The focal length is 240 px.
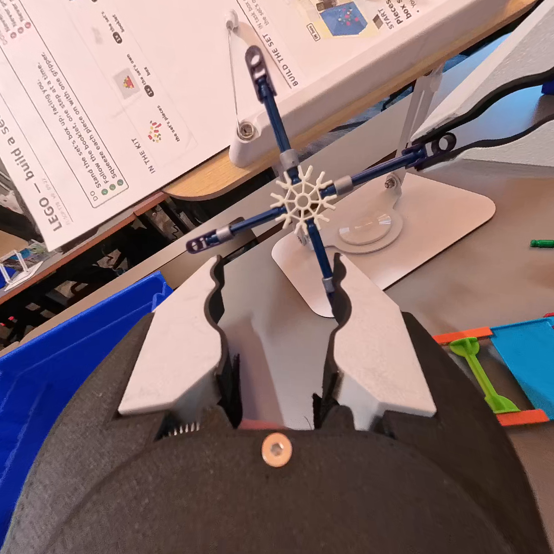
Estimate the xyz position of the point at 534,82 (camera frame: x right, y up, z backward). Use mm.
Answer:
(94, 71, -89)

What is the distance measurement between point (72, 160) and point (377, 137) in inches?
18.46

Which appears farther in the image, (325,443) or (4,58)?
(4,58)

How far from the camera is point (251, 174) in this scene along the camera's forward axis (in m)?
0.177

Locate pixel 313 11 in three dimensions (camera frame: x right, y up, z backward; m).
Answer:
(0.026, 0.185, -0.173)

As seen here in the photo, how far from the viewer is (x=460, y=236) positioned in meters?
0.246

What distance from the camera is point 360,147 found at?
0.458 metres

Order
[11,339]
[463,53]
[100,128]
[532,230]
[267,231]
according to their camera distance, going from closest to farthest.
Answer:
1. [100,128]
2. [532,230]
3. [267,231]
4. [463,53]
5. [11,339]

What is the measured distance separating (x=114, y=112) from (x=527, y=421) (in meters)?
0.330

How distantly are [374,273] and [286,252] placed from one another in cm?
12.6

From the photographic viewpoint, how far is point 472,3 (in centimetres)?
14.8

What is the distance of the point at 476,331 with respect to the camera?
0.562 ft

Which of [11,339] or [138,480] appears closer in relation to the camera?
[138,480]

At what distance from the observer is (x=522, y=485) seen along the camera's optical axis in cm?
4.6

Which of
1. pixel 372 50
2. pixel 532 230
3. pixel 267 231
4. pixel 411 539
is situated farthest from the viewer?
pixel 267 231

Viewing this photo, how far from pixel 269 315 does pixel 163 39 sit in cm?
24.9

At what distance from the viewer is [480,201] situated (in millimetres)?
264

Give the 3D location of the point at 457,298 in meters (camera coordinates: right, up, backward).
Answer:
(0.159, -0.019, -0.211)

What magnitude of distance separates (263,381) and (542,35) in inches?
10.19

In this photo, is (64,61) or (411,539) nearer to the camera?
(411,539)

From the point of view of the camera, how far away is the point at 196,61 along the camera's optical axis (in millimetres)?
174

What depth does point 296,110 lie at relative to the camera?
0.494ft

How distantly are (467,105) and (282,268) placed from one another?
241mm
